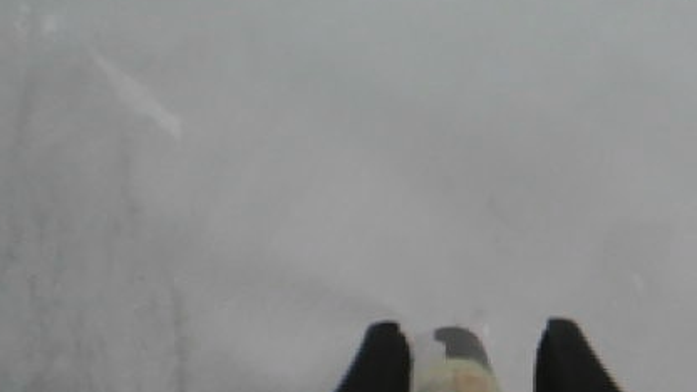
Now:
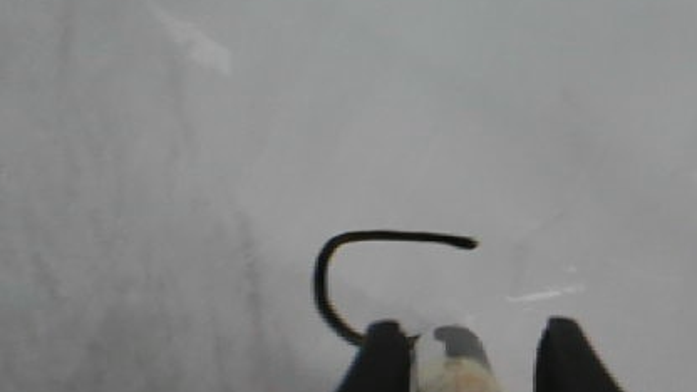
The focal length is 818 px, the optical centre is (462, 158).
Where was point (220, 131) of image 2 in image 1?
[165, 208]
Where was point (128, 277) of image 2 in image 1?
[58, 343]
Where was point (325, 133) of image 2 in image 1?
[266, 217]
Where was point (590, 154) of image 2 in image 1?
[510, 257]
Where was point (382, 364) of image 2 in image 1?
on the gripper
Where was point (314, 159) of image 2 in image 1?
[252, 242]
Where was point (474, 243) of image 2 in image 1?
hidden
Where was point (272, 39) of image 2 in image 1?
[224, 125]
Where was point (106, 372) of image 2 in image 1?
out of view
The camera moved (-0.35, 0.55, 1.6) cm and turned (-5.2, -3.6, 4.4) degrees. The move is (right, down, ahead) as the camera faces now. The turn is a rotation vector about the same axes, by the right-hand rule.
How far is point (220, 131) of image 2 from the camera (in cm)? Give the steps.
Same point in image 1: (165, 208)
Lens distortion: small
Without the rotation = (165, 208) rotated by (5.2, 3.6, -4.4) degrees = (224, 154)
Parallax in y = 154 - 131 = 23 px
Pixels from centre = 154 - 158 = -4 px
Depth = (focal length · move down - pixels from centre · move ahead) / parallax = (818 · 0.55 - (-4) · 1.6) / 23 = (449.9 - (-6.4)) / 23 = 456.3 / 23 = 19.8 cm
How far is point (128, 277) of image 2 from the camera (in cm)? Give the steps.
Same point in image 1: (58, 343)
Lens distortion: small
Without the rotation = (58, 343) rotated by (5.2, 3.6, -4.4) degrees = (138, 289)
Parallax in y = 289 - 277 = 12 px
Pixels from centre = 289 - 158 = 131 px
Depth = (focal length · move down - pixels from centre · move ahead) / parallax = (818 · 0.55 - 131 · 1.6) / 12 = (449.9 - 209.6) / 12 = 240.3 / 12 = 20.0 cm
